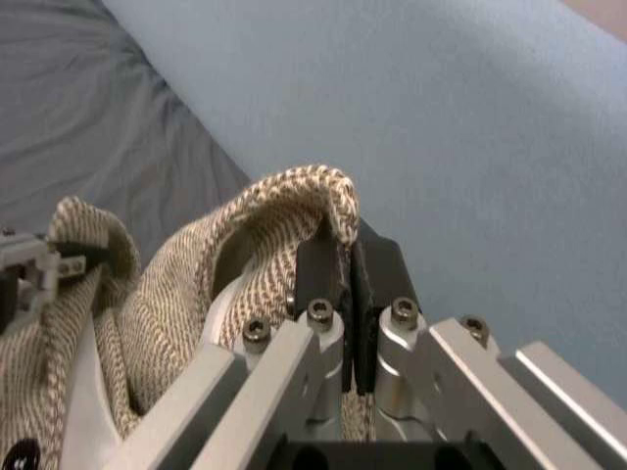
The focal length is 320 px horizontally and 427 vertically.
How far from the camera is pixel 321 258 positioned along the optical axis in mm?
112

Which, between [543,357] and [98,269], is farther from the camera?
[98,269]

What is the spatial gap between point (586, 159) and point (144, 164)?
57.6 cm

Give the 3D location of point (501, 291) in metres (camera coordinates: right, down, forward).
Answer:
(0.237, 0.051, 0.392)

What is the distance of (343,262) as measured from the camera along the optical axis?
111 mm

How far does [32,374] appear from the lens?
18.5 cm

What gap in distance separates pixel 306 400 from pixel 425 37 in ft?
1.226

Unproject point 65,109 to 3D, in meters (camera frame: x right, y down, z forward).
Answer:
(-0.404, -0.157, 0.519)

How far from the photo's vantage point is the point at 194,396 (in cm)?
6.6

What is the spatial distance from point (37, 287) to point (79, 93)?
489 millimetres

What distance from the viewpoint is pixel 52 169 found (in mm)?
453

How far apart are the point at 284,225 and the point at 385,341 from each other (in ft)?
0.205

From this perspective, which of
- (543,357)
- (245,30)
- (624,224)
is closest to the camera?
(543,357)

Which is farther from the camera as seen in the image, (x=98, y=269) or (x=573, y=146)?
(x=573, y=146)

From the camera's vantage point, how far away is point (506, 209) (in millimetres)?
364

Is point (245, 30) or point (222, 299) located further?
point (245, 30)

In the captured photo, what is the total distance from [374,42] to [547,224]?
25.4 centimetres

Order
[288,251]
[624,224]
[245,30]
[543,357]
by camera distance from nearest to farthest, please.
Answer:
[543,357]
[288,251]
[624,224]
[245,30]

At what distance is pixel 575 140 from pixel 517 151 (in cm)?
4.8

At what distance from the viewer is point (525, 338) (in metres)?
0.390

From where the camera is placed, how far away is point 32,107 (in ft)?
1.639

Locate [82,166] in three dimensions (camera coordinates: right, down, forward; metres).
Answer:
(-0.340, -0.077, 0.472)

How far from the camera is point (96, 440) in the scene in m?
0.176
